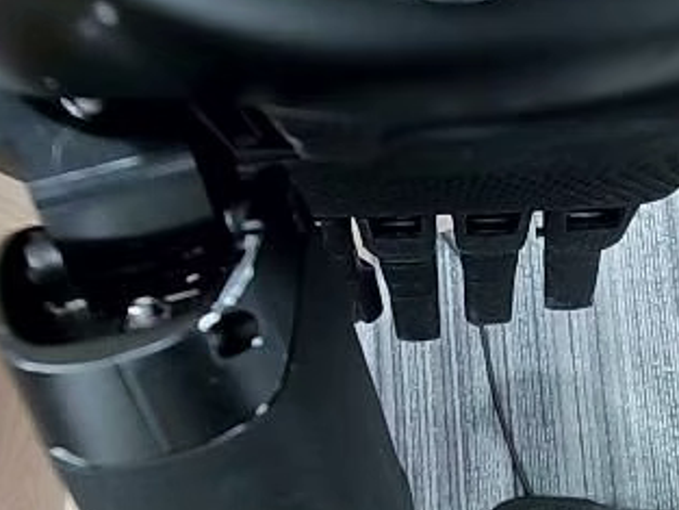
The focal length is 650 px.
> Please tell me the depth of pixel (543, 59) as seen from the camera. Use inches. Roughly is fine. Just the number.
2
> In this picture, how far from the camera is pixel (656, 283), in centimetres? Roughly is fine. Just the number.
56
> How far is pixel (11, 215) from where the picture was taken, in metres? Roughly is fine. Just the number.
0.44
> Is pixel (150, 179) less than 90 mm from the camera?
yes
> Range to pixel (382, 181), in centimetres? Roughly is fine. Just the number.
7
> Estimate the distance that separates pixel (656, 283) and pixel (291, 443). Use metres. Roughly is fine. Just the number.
0.57
